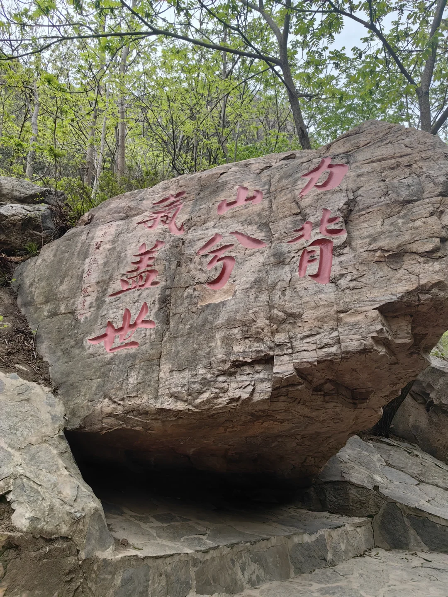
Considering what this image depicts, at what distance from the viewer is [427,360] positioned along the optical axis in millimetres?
3186

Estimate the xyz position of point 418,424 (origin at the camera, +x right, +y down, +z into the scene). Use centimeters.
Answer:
(300, 195, 661)

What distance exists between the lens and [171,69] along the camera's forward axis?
8070mm

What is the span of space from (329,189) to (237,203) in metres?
0.90

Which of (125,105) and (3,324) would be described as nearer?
(3,324)

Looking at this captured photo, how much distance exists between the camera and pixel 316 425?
3.58 m

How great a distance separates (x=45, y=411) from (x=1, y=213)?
3400mm

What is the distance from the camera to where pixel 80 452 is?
13.2 feet

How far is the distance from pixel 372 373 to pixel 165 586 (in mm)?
2013

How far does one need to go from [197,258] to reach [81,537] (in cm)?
236

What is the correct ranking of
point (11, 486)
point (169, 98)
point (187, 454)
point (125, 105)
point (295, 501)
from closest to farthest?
1. point (11, 486)
2. point (187, 454)
3. point (295, 501)
4. point (169, 98)
5. point (125, 105)

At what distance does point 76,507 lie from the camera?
2.79m

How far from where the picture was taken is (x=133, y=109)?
9594 mm

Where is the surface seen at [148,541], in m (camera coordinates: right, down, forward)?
(-0.55, 1.77, 3.12)

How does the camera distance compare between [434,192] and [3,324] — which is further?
[3,324]

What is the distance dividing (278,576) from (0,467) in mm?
2399

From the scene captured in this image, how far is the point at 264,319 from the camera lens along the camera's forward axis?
3258 mm

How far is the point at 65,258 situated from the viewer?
4.80 meters

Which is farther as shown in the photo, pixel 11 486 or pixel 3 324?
pixel 3 324

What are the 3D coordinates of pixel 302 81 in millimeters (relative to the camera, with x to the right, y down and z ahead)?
(1531, -4260, 8383)

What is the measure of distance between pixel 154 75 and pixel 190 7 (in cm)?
230

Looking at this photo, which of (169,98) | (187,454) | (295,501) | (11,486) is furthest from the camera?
(169,98)

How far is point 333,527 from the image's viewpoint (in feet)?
13.8
